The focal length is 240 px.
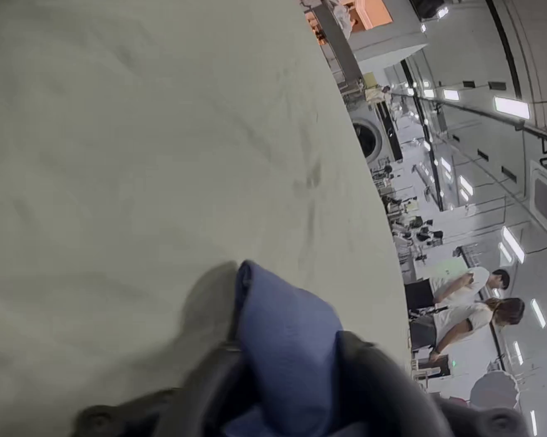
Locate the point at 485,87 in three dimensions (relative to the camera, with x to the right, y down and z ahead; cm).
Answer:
(680.2, -463.9, 483.1)

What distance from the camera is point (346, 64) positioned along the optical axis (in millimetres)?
1653

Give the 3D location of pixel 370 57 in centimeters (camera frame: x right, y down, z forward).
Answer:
(245.5, -445.3, 510.7)

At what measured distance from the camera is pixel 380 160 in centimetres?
200.5

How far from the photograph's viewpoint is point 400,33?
442.8 cm

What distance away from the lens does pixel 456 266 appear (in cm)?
465.7

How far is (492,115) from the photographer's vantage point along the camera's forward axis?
348.8 centimetres

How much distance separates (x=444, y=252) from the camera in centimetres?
642.8

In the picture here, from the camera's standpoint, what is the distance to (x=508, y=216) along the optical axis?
5.02 meters

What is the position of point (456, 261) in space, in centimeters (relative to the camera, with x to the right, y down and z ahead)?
(470.4, 108.2, 479.8)

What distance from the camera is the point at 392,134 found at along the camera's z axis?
1.84 meters

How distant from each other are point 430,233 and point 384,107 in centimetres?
395.6

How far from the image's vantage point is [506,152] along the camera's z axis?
5059 millimetres
